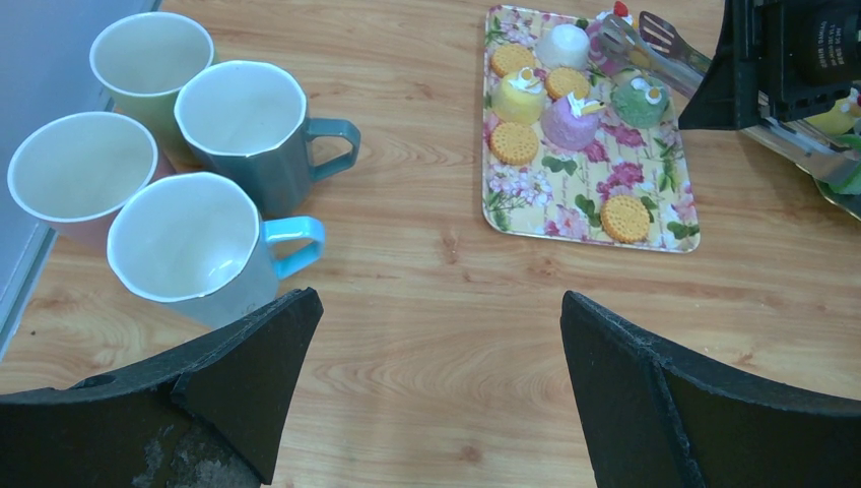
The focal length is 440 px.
The way the white cake @ 564,46 must go, vertically in the frame, to land at the floral tray @ 545,197 is down.
In image terms, the vertical direction the floral tray @ 545,197 must move to reach the yellow cake @ 518,101 is up.
Decreasing the gripper's distance from the floral tray @ 545,197 requires a lateral move to the right.
